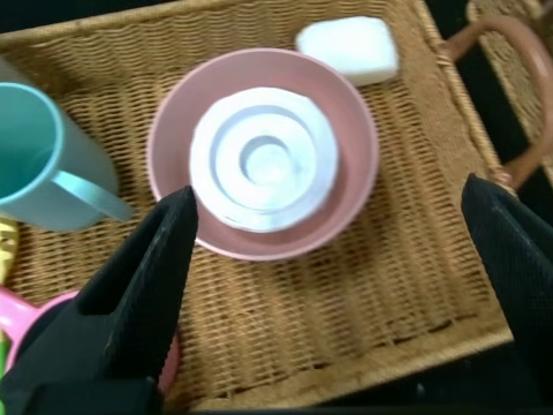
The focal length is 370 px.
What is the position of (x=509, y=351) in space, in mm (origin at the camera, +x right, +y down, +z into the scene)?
(182, 112, 278)

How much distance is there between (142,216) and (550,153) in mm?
354

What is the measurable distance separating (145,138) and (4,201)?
0.442 feet

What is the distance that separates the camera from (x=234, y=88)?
0.900 feet

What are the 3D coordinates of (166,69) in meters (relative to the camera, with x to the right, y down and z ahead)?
(-0.100, -0.126, 0.347)

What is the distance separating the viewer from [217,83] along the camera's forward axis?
26.9 centimetres

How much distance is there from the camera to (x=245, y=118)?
275mm

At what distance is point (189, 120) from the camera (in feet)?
0.884

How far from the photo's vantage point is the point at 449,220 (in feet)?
0.995

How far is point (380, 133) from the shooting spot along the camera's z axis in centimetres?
32.6

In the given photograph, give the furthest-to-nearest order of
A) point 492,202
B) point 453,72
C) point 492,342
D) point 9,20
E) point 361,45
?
point 9,20, point 361,45, point 453,72, point 492,342, point 492,202

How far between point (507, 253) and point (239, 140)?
0.210 meters

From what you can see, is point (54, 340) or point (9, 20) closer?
point (54, 340)

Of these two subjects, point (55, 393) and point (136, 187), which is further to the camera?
point (136, 187)

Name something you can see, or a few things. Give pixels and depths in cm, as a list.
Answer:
- teal mug [8, 156]: 27.7 cm
- pink bowl [356, 152]: 24.9 cm
- white soap bar [349, 50]: 31.8 cm

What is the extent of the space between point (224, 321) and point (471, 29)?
27.5 centimetres

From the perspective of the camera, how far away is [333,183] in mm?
255

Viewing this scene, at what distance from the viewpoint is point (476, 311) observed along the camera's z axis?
10.98 inches
